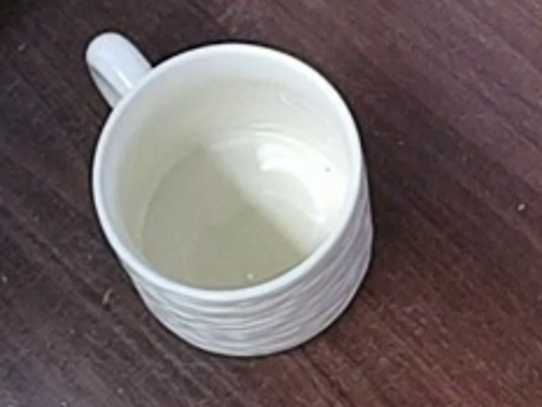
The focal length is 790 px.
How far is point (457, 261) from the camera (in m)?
0.315
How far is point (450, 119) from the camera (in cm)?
33.5
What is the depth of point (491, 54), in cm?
34.1
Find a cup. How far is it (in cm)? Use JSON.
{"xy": [226, 180], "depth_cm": 31.1}
